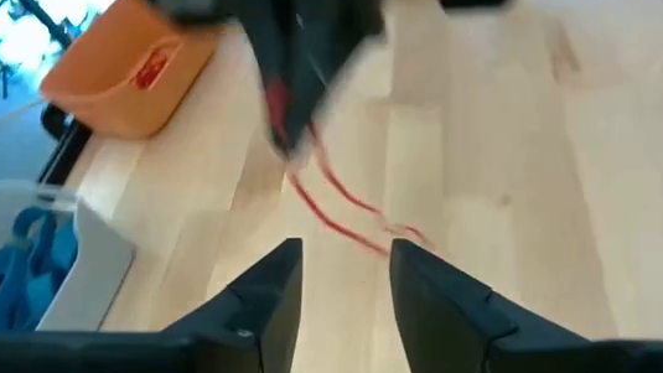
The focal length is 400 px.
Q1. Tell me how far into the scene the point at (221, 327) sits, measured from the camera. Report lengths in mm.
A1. About 60 mm

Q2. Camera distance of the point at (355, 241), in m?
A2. About 0.310 m

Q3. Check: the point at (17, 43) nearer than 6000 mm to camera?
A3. Yes

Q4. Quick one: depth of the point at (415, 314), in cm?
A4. About 8.8 cm

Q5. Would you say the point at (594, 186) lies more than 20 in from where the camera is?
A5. No

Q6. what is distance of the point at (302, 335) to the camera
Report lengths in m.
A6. About 0.280 m

